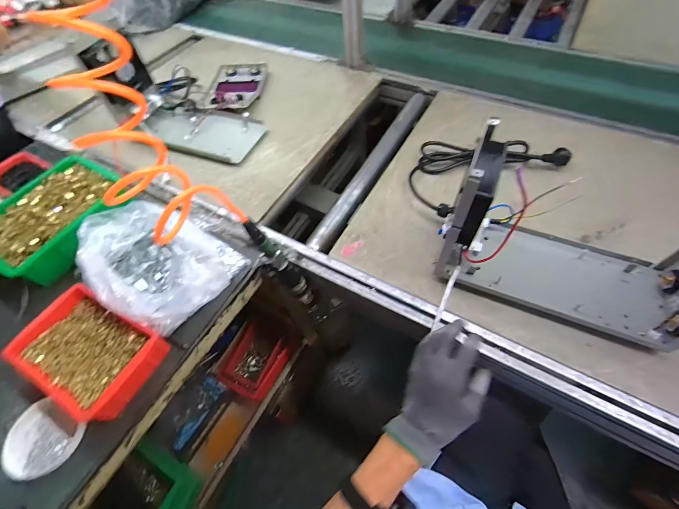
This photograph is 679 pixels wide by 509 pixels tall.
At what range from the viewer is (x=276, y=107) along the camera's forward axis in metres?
0.87

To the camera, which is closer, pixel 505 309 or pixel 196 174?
pixel 505 309

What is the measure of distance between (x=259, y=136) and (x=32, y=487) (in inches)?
29.11

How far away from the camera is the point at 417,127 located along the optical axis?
0.82 metres

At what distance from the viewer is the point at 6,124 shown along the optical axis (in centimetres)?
92.3

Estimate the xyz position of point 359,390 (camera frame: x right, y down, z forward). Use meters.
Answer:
(0.077, 0.504, 1.225)

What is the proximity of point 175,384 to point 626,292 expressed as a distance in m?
0.77

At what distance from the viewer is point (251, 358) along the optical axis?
88.5 centimetres

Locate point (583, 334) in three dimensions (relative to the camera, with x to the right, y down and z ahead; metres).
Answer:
(0.380, 0.124, 0.506)

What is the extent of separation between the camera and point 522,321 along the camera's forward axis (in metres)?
0.53

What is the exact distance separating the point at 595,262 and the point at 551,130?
24.75 inches

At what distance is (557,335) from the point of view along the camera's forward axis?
0.51 metres

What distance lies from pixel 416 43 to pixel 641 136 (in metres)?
0.75

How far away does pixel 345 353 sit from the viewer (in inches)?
48.73

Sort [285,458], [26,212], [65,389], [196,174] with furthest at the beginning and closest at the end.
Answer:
[285,458] > [196,174] > [26,212] > [65,389]

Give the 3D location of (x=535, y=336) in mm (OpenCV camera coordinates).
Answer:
(313, 130, 521)

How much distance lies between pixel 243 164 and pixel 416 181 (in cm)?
41.3

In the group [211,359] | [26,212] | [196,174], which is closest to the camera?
[26,212]

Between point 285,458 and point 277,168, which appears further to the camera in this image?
point 285,458

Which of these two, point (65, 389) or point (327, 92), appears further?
point (327, 92)

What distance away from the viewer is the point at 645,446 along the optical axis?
47.0 cm

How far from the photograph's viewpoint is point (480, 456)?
1.669ft

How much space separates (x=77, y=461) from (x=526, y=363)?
0.67 meters
